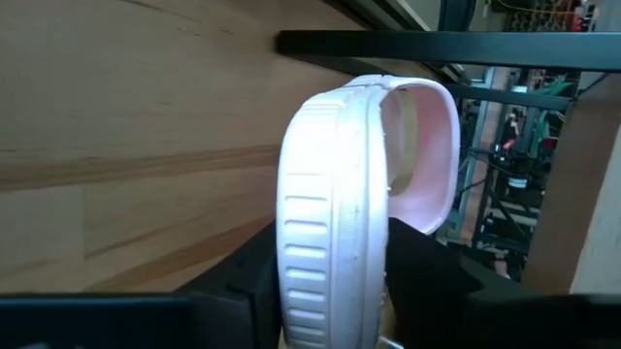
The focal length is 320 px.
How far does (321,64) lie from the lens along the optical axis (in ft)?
0.646

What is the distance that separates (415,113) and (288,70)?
0.242 ft

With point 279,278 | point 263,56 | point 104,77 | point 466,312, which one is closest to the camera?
point 466,312

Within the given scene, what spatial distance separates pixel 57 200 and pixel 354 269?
0.094 metres

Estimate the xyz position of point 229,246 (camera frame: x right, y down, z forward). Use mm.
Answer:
(-43, 36, 162)

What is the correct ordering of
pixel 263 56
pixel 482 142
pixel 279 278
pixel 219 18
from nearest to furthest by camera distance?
pixel 279 278, pixel 219 18, pixel 263 56, pixel 482 142

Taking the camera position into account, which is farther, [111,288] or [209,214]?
[209,214]

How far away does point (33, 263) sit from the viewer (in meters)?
0.095

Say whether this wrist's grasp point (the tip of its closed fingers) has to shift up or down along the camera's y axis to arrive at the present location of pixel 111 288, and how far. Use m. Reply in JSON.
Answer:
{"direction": "down", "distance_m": 0.022}

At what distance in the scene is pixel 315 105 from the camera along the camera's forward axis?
0.088 metres

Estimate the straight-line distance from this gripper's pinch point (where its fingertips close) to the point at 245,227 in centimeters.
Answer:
7.7

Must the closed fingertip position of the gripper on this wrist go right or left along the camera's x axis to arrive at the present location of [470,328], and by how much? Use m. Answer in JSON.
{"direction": "right", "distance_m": 0.018}

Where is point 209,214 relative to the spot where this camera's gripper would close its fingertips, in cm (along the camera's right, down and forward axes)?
(-5.9, -0.2, 3.8)

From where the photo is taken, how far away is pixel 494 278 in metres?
0.064

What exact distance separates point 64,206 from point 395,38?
13.4 centimetres

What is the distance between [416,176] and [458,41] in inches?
2.51

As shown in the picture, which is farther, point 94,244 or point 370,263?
point 94,244

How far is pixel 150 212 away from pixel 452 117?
0.443 feet

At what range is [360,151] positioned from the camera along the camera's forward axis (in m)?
0.076

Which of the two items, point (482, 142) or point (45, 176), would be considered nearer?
point (45, 176)

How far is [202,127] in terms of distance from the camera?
0.445 ft

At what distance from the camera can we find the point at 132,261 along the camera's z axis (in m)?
0.121

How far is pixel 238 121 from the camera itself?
0.152 metres

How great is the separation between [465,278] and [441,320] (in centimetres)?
1.1

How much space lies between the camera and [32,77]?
8.7 cm

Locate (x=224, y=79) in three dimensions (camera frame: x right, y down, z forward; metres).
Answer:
(-0.040, -0.044, 0.141)

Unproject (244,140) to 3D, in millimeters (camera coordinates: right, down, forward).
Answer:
(-34, -19, 157)
